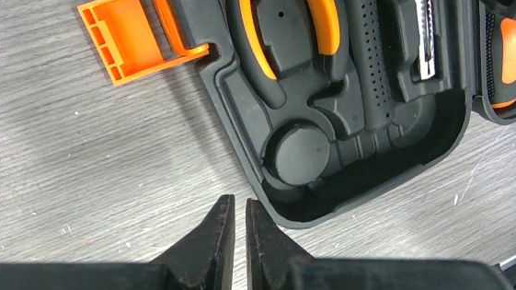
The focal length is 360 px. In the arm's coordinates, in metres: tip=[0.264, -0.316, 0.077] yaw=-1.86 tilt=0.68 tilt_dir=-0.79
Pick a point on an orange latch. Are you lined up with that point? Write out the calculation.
Orange latch: pixel (116, 20)
Spot straight below the gripper: (201, 163)
Error right in the picture ~ -0.039 m
Error up in the picture ~ 0.073 m
Picture right, in the arm's axes = (cos(yaw), sin(yaw)) = (cos(-1.86), sin(-1.86)) = (-0.285, -0.958)
Picture up, in the arm's axes = (-sin(yaw), cos(yaw)) = (0.958, -0.285)
Move = error right * picture right + error up * picture up = -0.039 * (-0.285, -0.958) + 0.073 * (0.958, -0.285) = (0.081, 0.017) m
New position = tip + move = (0.264, -0.316) + (0.081, 0.017) = (0.345, -0.299) m
Distance to move = sqrt(0.081**2 + 0.017**2) = 0.083 m
Lined up (within 0.02 m)? 0.083 >= 0.02, so no
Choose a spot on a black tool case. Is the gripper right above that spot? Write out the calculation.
Black tool case: pixel (347, 140)
Spot straight below the gripper: (201, 163)
Error right in the picture ~ 0.091 m
Error up in the picture ~ 0.008 m
Picture right, in the arm's axes = (cos(yaw), sin(yaw)) = (cos(-1.86), sin(-1.86)) = (-0.285, -0.958)
Picture up, in the arm's axes = (-sin(yaw), cos(yaw)) = (0.958, -0.285)
Move = error right * picture right + error up * picture up = 0.091 * (-0.285, -0.958) + 0.008 * (0.958, -0.285) = (-0.018, -0.089) m
New position = tip + move = (0.264, -0.316) + (-0.018, -0.089) = (0.246, -0.405) m
Distance to move = sqrt((-0.018)**2 + (-0.089)**2) = 0.091 m
Lined up (within 0.02 m)? 0.091 >= 0.02, so no
